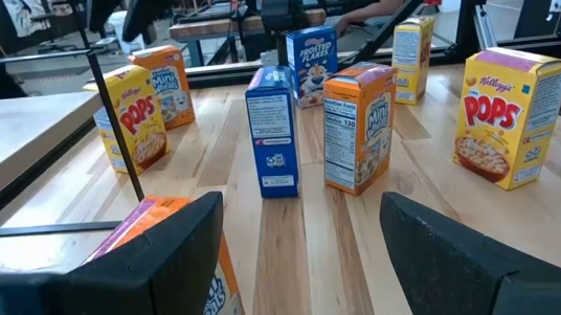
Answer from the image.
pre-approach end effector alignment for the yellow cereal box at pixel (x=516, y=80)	Right: 20.4 centimeters and up: 1.2 centimeters.
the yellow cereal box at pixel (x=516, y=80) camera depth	29.9 centimeters.
